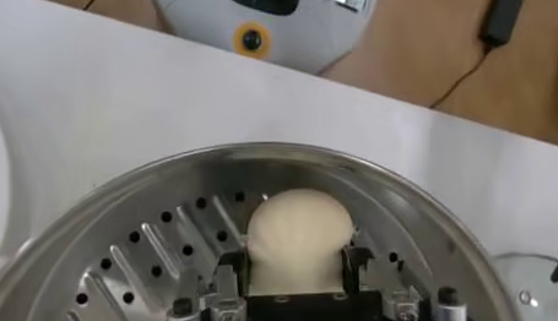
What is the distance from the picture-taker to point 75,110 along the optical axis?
1.239 ft

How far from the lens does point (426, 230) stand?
0.26 meters

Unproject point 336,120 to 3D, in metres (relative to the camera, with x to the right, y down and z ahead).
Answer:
(0.060, -0.042, 0.426)

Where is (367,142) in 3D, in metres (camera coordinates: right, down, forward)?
(0.094, -0.019, 0.433)

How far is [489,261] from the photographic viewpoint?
211 millimetres

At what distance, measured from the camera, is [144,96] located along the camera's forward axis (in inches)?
15.33

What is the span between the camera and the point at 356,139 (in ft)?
1.41

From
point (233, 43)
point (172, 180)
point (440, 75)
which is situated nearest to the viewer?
point (172, 180)

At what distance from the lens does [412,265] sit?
0.911 ft

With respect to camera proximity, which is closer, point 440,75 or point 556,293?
point 556,293

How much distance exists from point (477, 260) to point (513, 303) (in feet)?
0.10

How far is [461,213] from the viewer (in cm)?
45.3

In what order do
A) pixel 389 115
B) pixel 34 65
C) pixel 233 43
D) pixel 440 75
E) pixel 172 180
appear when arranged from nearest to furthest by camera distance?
pixel 172 180, pixel 34 65, pixel 389 115, pixel 233 43, pixel 440 75

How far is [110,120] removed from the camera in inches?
15.11

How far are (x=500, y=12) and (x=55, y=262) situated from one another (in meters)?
1.44

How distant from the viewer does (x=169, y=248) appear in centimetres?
25.1

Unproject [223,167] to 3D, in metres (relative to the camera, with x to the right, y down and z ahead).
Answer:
(-0.035, 0.004, 0.255)

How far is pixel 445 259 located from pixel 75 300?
0.23m

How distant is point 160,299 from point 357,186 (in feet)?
0.48

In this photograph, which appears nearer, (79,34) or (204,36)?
(79,34)

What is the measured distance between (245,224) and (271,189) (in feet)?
0.09

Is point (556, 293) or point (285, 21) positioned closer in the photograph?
point (556, 293)

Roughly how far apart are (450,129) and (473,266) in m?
0.27
